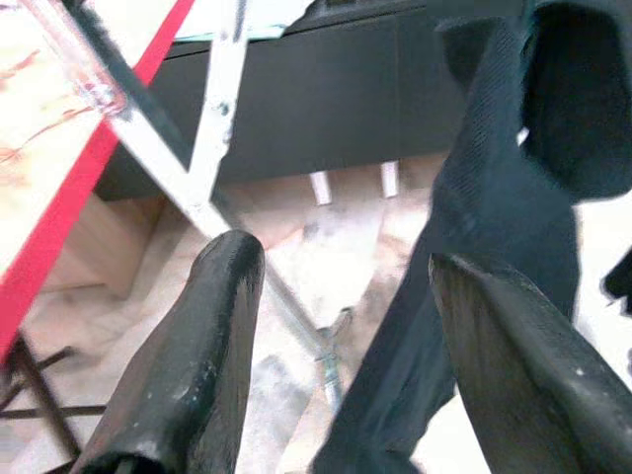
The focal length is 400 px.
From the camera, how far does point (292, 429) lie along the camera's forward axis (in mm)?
802

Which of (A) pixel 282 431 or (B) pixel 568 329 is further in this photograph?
(A) pixel 282 431

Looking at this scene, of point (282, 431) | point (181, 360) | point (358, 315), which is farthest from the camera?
point (358, 315)

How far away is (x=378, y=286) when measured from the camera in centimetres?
97.2

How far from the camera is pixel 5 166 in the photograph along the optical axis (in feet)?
0.842

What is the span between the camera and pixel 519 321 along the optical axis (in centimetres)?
6.5

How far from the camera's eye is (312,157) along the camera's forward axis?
89.9 centimetres

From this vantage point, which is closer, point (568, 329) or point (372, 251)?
point (568, 329)

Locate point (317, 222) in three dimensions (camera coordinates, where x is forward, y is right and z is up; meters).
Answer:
(1.141, -0.007, 0.042)

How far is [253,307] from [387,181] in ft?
3.353

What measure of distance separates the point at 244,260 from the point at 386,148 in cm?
83.7

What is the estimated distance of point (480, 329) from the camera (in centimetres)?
7.5

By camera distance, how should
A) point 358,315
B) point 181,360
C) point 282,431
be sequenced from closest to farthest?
1. point 181,360
2. point 282,431
3. point 358,315

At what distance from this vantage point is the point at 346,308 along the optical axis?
95.0 cm

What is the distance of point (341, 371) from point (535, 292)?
83.4 cm

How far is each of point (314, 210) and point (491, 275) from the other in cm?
110.3

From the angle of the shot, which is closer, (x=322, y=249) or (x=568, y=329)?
(x=568, y=329)

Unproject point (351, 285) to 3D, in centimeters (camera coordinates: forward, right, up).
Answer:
(98.7, 7.7, -12.0)

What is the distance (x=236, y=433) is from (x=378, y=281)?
926 mm

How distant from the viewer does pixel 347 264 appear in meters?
1.031

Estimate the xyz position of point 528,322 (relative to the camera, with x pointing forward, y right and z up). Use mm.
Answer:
(64, 34, -14)

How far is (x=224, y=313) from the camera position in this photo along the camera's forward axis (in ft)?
0.212

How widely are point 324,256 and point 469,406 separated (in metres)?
0.978
